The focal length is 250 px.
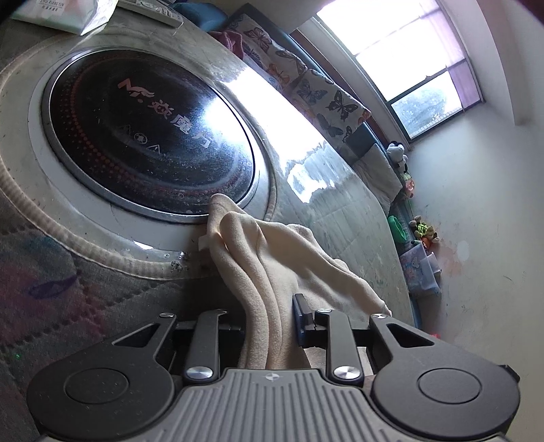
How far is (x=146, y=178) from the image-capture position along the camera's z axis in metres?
0.16

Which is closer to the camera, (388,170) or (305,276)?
(305,276)

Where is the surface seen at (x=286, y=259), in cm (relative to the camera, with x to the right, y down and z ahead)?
(0.9, 1.4, 19.0)

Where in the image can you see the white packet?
[57,13]

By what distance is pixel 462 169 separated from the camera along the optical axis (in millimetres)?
2109

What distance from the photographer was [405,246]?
6.770 feet

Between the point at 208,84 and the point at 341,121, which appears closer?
the point at 208,84

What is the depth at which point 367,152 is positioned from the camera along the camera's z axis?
2.01m

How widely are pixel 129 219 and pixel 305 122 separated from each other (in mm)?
476

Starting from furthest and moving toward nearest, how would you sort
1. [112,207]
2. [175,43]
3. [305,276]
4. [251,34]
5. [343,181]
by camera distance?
1. [251,34]
2. [343,181]
3. [175,43]
4. [305,276]
5. [112,207]

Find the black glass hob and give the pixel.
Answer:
(149, 135)

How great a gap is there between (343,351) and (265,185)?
22.4 cm

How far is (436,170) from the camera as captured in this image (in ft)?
7.82

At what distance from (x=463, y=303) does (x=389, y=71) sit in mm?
2470

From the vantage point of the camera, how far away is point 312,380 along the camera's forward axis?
0.189ft

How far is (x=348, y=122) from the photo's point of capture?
1.74 m

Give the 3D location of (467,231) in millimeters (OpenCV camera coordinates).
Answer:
(1821, -84, 1866)

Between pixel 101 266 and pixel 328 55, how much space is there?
2675 millimetres

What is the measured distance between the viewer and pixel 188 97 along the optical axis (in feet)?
0.78
